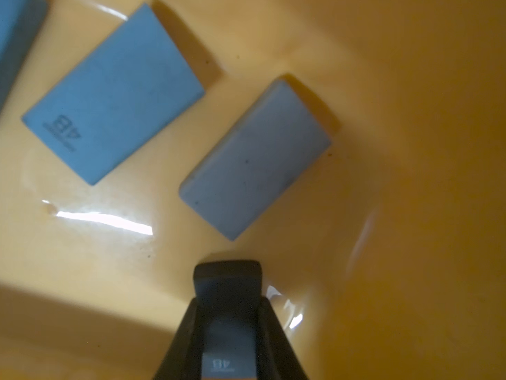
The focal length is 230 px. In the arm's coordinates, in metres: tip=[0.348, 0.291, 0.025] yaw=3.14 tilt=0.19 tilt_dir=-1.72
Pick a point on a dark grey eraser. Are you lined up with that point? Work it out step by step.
Dark grey eraser: at (228, 352)
Spot straight below the gripper: (231, 310)
Offset right in the picture: about -0.001 m
Offset up in the picture: about -0.010 m
Picture right, in the arm's axes = (cos(yaw), sin(yaw)) = (cos(3.14), sin(3.14)) = (-1.000, 0.002)
Picture up, in the arm's axes = (-sin(yaw), cos(yaw)) = (-0.002, -1.000)
Move = offset right * picture right + offset up * picture up = -0.001 * (-1.000, 0.002) + (-0.010) * (-0.002, -1.000) = (0.001, 0.010) m
New position = tip + move = (0.348, 0.291) + (0.001, 0.010) = (0.349, 0.301) m
Length of the move = sqrt(0.001^2 + 0.010^2) = 0.010 m
Lined up (within 0.02 m)? 0.010 < 0.02, so yes
